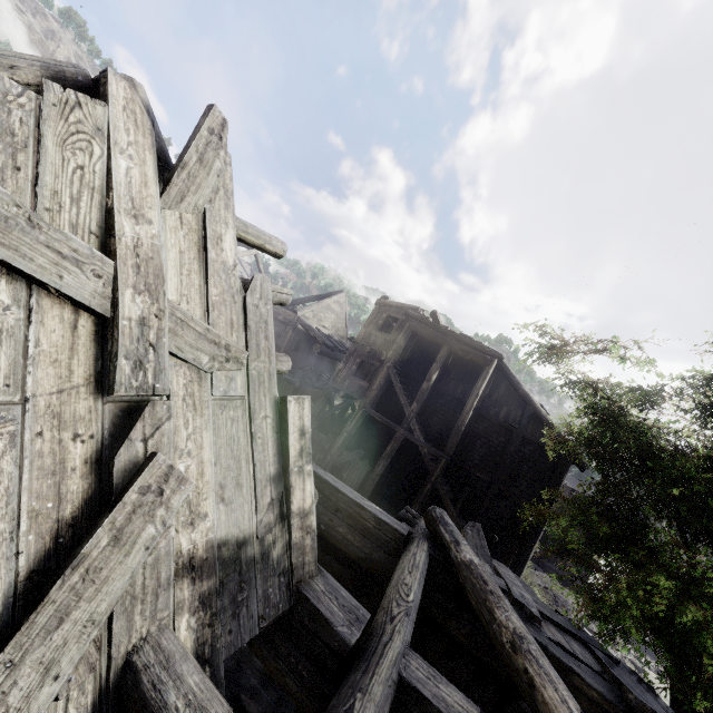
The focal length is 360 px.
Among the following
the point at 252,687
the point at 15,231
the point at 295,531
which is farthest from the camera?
the point at 252,687

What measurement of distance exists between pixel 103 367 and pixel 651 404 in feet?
35.1

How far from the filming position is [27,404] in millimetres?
2000

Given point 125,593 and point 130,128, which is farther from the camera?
point 130,128

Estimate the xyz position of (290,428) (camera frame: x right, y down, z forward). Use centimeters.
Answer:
(-67, 73, 361)

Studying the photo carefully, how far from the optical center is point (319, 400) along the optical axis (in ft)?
63.2

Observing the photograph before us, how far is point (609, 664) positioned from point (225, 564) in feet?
20.7

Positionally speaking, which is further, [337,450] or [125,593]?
[337,450]

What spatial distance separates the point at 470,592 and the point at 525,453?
14.9 meters

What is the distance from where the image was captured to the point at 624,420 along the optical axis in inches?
358

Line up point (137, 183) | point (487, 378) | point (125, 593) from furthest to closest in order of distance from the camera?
point (487, 378), point (137, 183), point (125, 593)

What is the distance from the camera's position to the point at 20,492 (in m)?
1.91

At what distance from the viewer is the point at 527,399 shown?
719 inches

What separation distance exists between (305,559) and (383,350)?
15.8 metres

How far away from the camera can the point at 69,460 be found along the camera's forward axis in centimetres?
212

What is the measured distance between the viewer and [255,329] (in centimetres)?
355

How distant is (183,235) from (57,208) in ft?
2.97

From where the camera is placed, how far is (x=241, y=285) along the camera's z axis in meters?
3.55

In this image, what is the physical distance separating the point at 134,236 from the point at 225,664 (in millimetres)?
6445

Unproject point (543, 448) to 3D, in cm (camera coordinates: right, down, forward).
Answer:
(927, 456, 1770)

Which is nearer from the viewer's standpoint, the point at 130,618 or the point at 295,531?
the point at 130,618

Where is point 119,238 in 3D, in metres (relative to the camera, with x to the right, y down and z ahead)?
(-1.67, -0.83, 2.51)

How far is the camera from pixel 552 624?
233 inches
